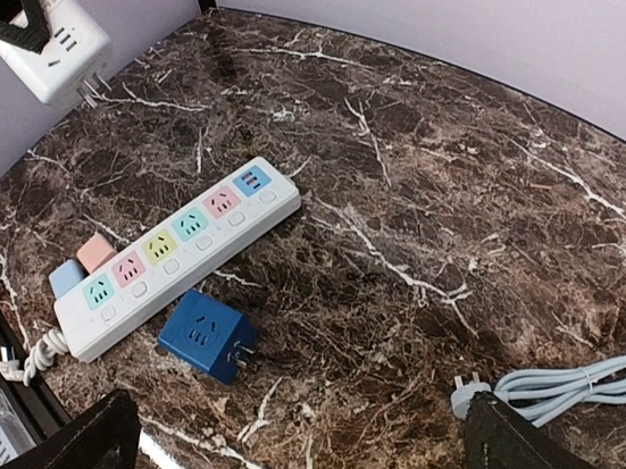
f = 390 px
| camera range to pixel (65, 331) | 34 centimetres |
| extra depth of pixel (403, 271) over pixel (220, 352) | 9 centimetres |
| pixel (106, 30) distance from viewpoint | 64 centimetres |
